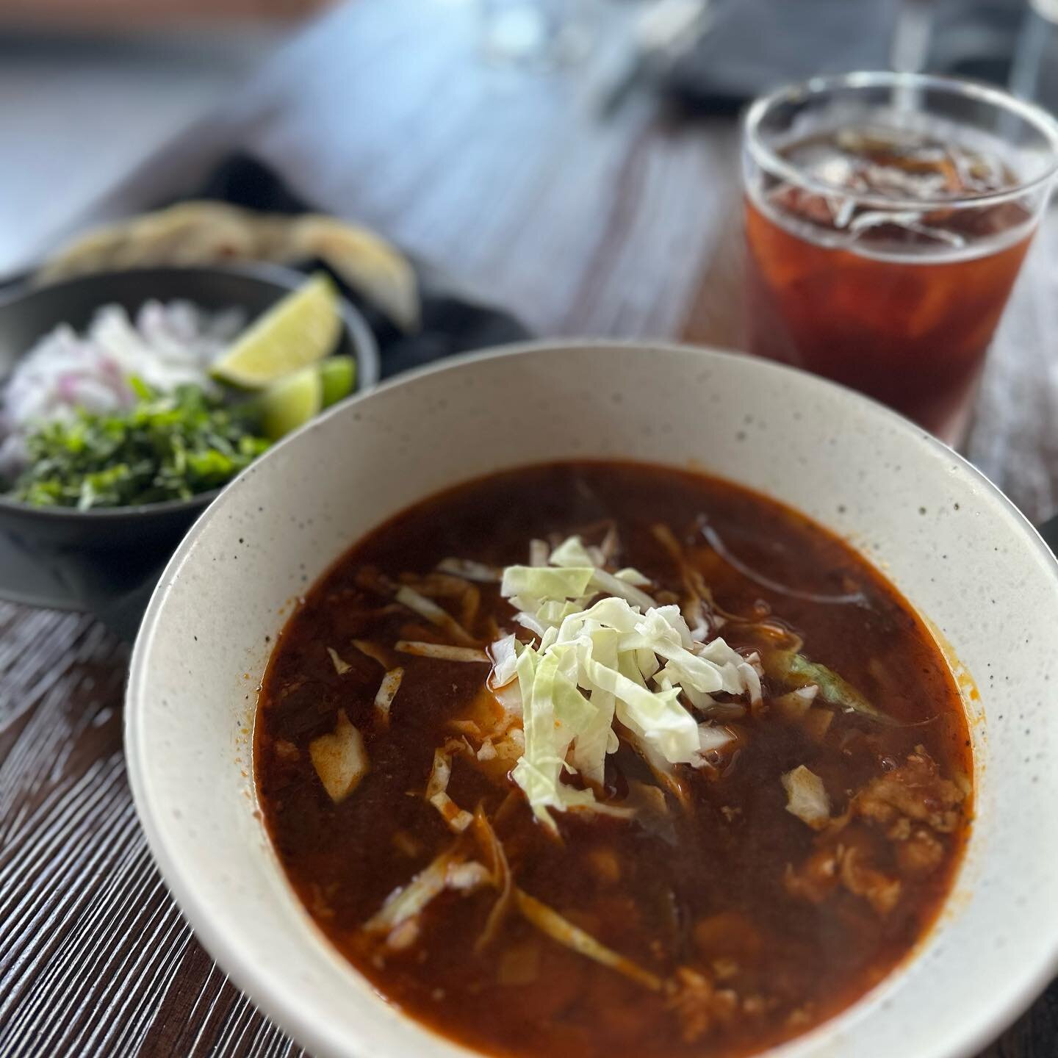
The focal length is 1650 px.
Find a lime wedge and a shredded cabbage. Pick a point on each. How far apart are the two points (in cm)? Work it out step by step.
Lime wedge: at (283, 338), depth ~ 52.9 cm
Shredded cabbage: at (605, 676), depth ~ 38.1 cm
Gap across the image ~ 13.5 cm
Depth gap = 52.9 - 38.1 = 14.8 cm
Straight-line distance = sqrt(gap across the image**2 + depth gap**2) = sqrt(13.5**2 + 14.8**2) = 20.0 cm
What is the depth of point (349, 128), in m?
0.712
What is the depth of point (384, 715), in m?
0.396
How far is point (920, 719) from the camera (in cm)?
39.4
